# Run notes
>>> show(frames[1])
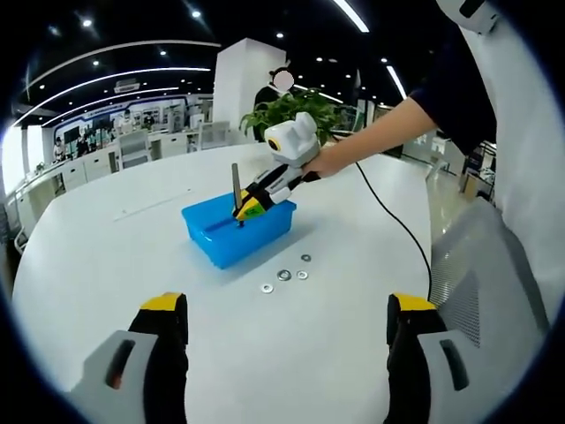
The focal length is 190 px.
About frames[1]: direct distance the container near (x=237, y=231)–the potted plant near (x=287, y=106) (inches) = 24
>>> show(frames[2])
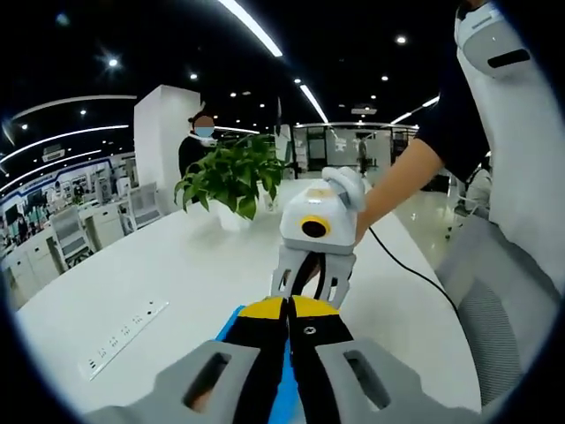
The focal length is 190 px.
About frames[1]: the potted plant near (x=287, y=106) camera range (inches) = 26
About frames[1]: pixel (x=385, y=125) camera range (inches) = 10
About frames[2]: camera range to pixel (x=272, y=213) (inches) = 33
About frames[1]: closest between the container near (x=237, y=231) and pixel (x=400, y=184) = container near (x=237, y=231)
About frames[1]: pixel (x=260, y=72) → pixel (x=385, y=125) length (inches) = 140
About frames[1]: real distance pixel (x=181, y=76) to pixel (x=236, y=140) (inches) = 144
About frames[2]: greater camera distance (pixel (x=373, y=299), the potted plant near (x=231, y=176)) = potted plant near (x=231, y=176)
